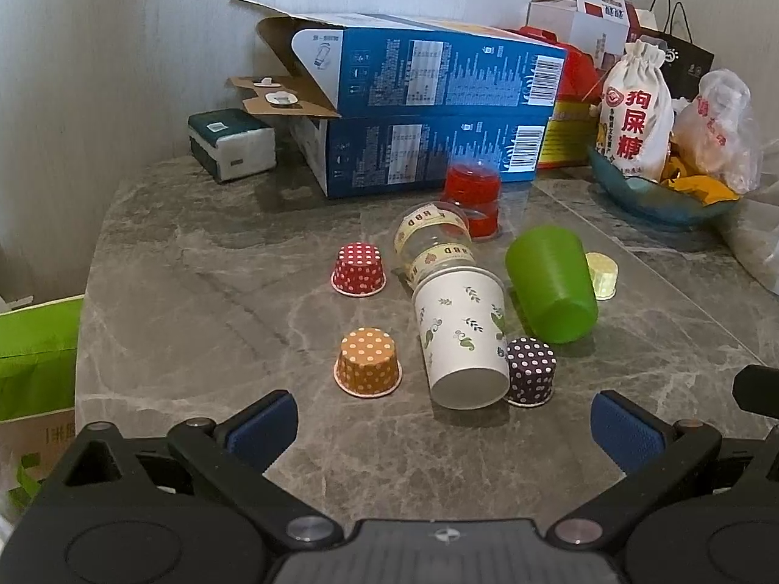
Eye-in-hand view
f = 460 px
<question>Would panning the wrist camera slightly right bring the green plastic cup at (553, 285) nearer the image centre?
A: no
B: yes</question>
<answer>B</answer>
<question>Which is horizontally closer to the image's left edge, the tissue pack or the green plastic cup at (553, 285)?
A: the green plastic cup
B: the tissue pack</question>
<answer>B</answer>
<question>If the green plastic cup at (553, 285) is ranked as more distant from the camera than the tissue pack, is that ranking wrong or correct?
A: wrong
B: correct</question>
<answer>A</answer>
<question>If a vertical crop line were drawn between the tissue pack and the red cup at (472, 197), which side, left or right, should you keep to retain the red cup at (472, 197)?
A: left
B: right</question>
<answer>B</answer>
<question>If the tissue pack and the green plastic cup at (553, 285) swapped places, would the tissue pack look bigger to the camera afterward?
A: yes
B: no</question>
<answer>A</answer>
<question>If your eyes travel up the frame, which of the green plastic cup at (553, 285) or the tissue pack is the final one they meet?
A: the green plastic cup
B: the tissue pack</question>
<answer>B</answer>
